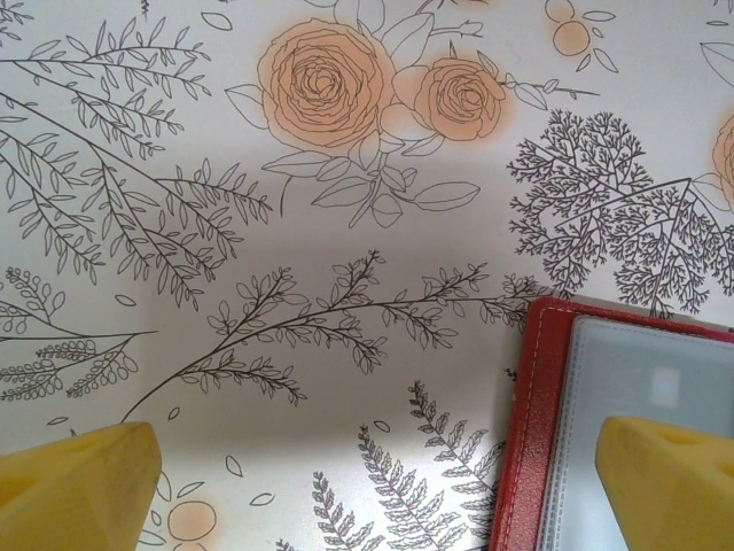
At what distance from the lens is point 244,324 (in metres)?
0.126

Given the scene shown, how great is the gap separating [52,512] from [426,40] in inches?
5.64

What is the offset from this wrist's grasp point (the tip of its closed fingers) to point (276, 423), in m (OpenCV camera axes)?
(-0.028, 0.007, 0.032)

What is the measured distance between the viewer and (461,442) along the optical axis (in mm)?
131

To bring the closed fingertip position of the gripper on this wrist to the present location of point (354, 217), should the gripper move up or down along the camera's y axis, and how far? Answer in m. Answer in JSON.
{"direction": "up", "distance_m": 0.052}

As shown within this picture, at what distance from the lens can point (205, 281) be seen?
125 mm

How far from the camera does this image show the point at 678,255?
143mm

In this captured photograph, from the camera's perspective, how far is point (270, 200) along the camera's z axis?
0.422ft

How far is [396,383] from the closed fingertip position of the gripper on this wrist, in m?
0.037

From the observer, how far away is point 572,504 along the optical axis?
0.134m

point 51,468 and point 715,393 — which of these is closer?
point 51,468

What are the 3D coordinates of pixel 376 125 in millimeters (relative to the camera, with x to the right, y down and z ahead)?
(2, -45, 133)

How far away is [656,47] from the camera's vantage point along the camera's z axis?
0.476 feet

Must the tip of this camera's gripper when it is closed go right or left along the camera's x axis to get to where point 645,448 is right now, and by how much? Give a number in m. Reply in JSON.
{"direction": "right", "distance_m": 0.047}

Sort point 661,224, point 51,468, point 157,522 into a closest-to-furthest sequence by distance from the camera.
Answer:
point 51,468 < point 157,522 < point 661,224

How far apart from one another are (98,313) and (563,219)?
139 mm

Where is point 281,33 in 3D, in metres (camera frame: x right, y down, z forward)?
(-0.026, -0.072, 0.131)

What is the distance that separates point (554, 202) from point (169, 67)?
121 millimetres

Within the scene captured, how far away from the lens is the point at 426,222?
0.438 feet

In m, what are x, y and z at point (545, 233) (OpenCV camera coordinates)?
(0.054, -0.013, 0.138)

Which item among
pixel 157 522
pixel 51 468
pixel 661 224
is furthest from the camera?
pixel 661 224

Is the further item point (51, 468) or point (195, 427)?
point (195, 427)

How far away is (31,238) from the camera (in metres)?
0.121

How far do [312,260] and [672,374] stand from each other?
11.5 centimetres

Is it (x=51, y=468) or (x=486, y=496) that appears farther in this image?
(x=486, y=496)

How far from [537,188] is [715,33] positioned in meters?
0.083

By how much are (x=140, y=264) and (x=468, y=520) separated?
0.392 feet
